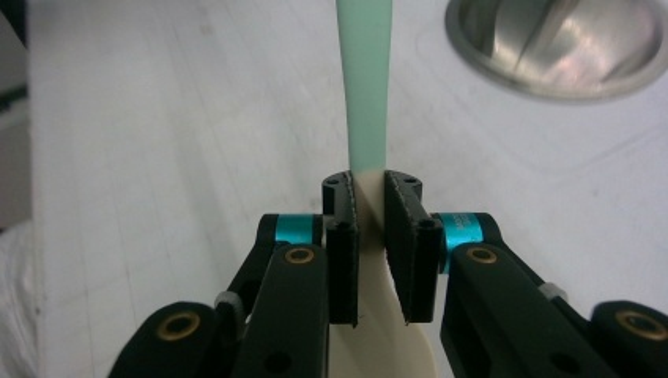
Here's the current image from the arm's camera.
Does pixel (262, 92) lie beyond 140 millimetres of the camera? Yes or no?
Yes.
How far away from the viewer does the green handle seen at (363, 87) sit? Tell me briefly.
88 millimetres or so.
Quick check: how far is pixel (358, 38) from the green handle seen at (363, 87)? Tell me briefly.
About 12 millimetres apart.
How much more distant from the viewpoint is pixel (221, 49) than pixel (558, 298)? Tell me briefly.
by 207 millimetres
does pixel (634, 166) exceed 400 millimetres in distance from the camera
Yes or no?
No.
Is pixel (358, 38) in front of pixel (163, 37), as seen from the camera? Yes or no?
Yes.
Give me the depth of pixel (44, 166). Answer in a sentence.
It's roughly 230 millimetres from the lens.
